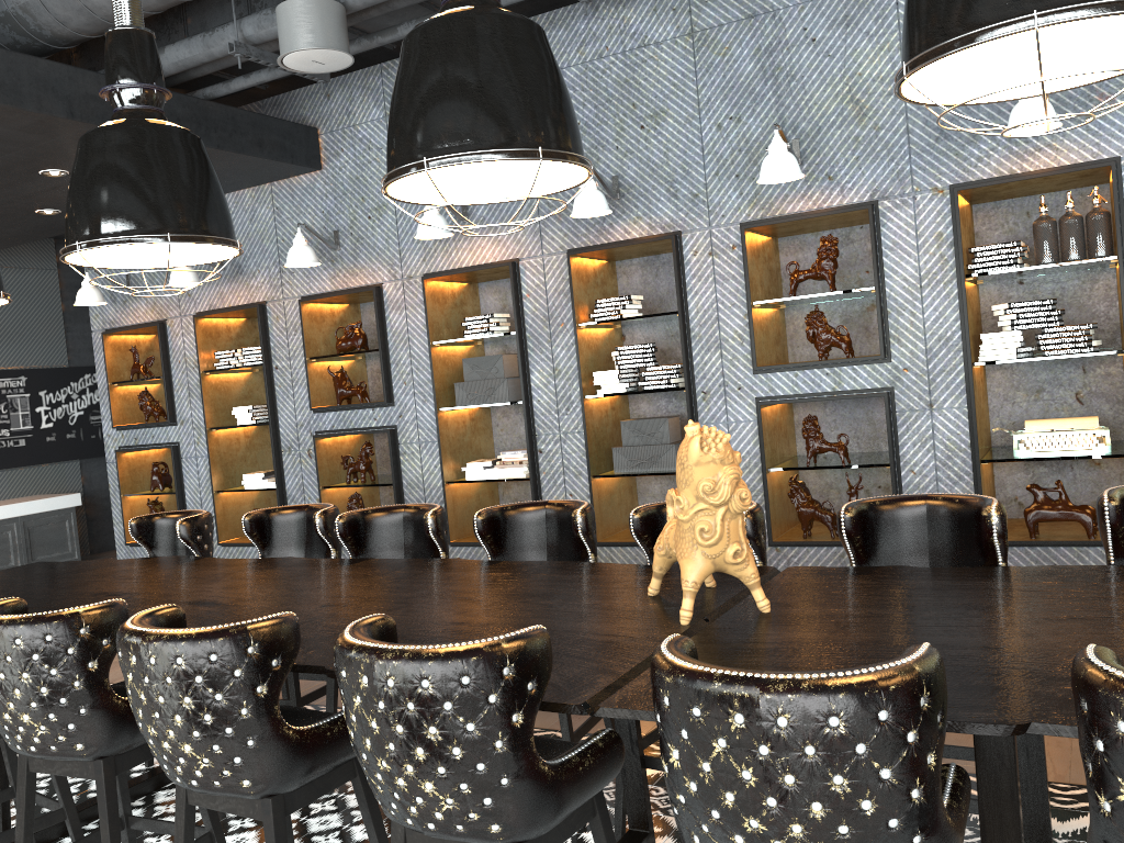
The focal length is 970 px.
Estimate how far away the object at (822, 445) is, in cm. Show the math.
Edge pixels: (812, 414), (812, 466)
Actual size ≈ 28.4 cm
Size in pixels = 466 - 414 = 52 px
Distance from the camera = focal length × actual size / size in pixels = 970 × 28.4 / 52 = 529.8 cm
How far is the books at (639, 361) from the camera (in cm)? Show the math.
Edge pixels: (615, 362), (656, 360)
Actual size ≈ 25.3 cm
Size in pixels = √((656 - 615)² + (362 - 360)²) = 41 px
Distance from the camera = focal length × actual size / size in pixels = 970 × 25.3 / 41 = 598.6 cm
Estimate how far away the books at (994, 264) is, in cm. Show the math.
Edge pixels: (967, 267), (1022, 262)
Actual size ≈ 28.6 cm
Size in pixels = √((1022 - 967)² + (267 - 262)²) = 55 px
Distance from the camera = focal length × actual size / size in pixels = 970 × 28.6 / 55 = 504.4 cm
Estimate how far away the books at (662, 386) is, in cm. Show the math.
Edge pixels: (640, 386), (684, 385)
Actual size ≈ 26.9 cm
Size in pixels = √((684 - 640)² + (386 - 385)²) = 44 px
Distance from the camera = focal length × actual size / size in pixels = 970 × 26.9 / 44 = 593.0 cm
